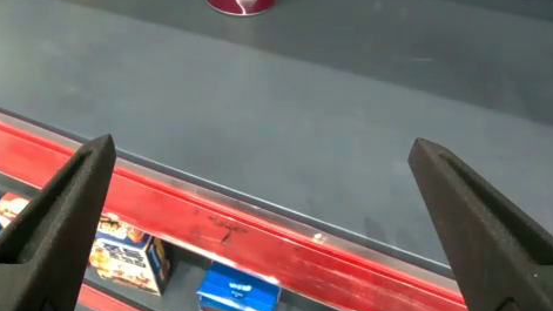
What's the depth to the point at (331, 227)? 24.4 cm.
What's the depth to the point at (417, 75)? 34.3 cm.
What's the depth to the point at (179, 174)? 25.8 cm.
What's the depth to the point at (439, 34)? 38.7 cm.
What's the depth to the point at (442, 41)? 38.0 cm.
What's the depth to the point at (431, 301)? 26.2 cm.
